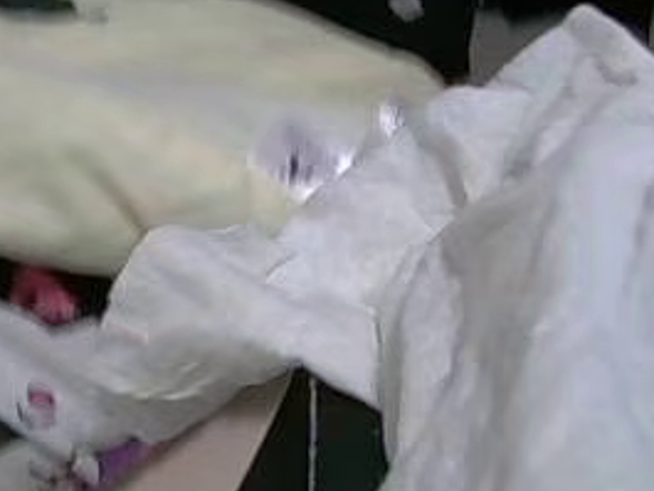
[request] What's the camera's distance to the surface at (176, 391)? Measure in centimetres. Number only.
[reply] 10.5
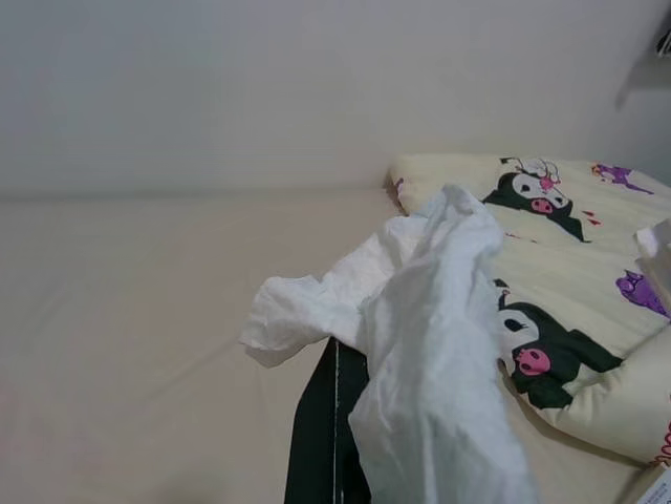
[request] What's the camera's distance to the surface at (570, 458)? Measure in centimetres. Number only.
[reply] 51.2
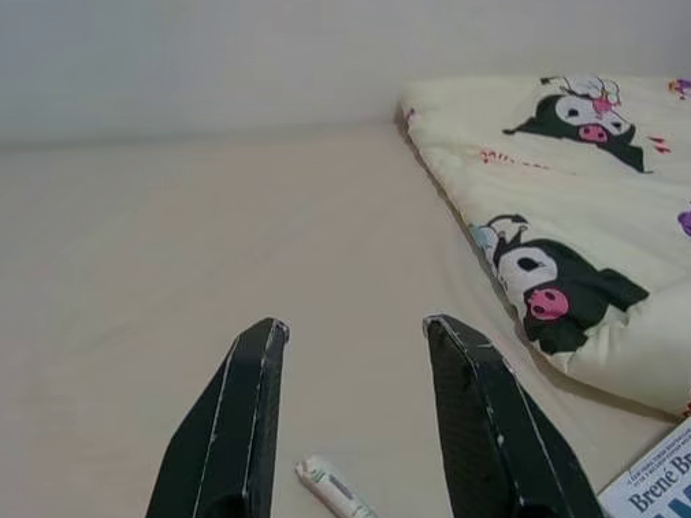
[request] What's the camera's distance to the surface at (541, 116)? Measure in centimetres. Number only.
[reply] 95.4
